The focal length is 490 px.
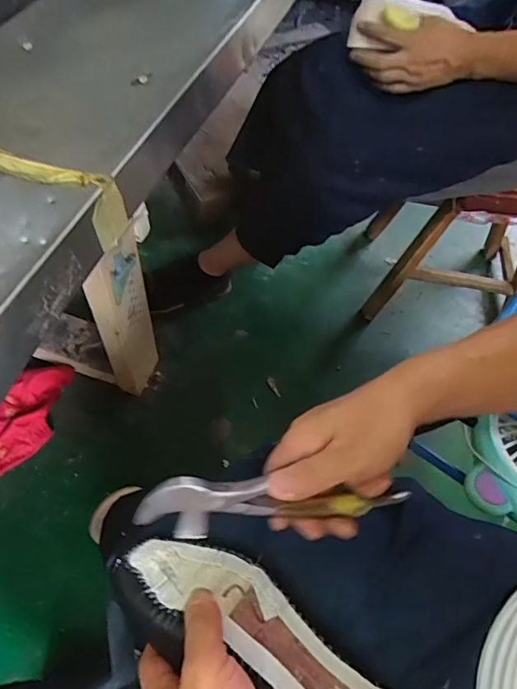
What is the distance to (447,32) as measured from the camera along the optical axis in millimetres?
721

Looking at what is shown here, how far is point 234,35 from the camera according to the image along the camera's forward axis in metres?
0.59

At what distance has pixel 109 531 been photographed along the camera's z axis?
568 millimetres

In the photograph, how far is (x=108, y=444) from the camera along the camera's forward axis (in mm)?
1061

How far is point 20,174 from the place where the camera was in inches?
15.68

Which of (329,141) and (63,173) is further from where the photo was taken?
(329,141)

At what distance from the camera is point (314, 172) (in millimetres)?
818

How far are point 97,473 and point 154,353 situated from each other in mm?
266

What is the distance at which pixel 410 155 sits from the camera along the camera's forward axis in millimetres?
779

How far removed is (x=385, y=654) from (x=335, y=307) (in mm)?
937

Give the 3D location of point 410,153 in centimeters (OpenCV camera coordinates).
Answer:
(24.2, -30.5, 77.8)

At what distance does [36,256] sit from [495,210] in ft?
2.66

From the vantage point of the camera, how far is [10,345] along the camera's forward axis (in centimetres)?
33.7

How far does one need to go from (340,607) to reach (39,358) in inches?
33.88

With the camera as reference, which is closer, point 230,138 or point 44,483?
point 44,483

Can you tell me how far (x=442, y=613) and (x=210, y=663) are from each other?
7.00 inches

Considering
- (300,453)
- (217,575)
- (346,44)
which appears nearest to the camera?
(300,453)

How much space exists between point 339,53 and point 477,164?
11.44 inches

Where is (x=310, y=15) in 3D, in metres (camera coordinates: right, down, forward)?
(0.223, -1.406, 2.083)

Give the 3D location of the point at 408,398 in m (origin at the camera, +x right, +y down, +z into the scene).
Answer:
(0.100, 0.036, 0.327)

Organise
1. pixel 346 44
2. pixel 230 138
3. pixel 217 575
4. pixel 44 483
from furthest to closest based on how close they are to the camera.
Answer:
pixel 230 138 → pixel 44 483 → pixel 346 44 → pixel 217 575

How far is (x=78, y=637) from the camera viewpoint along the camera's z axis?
2.581 feet

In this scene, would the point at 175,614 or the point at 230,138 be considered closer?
the point at 175,614
